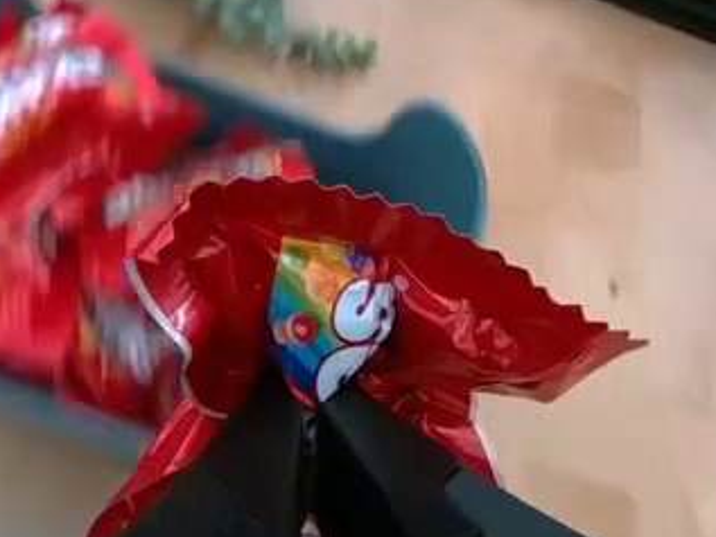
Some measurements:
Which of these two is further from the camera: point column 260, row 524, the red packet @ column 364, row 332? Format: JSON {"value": "red packet @ column 364, row 332"}
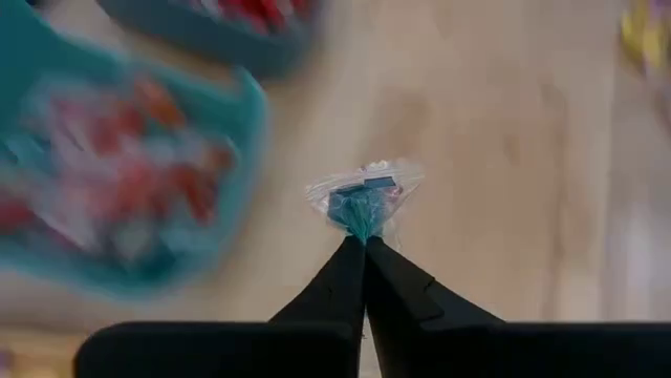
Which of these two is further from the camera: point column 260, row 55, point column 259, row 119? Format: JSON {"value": "point column 260, row 55"}
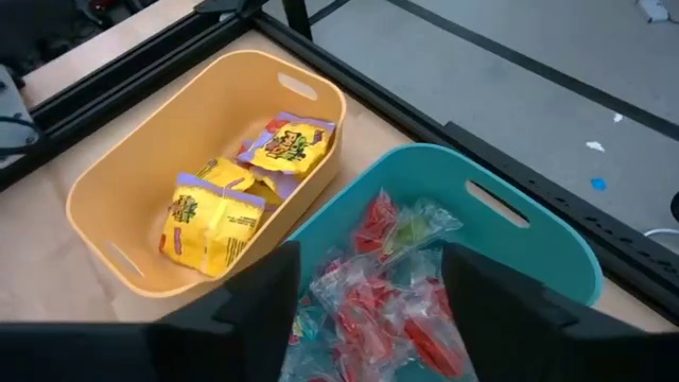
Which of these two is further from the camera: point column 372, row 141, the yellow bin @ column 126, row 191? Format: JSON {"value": "point column 372, row 141"}
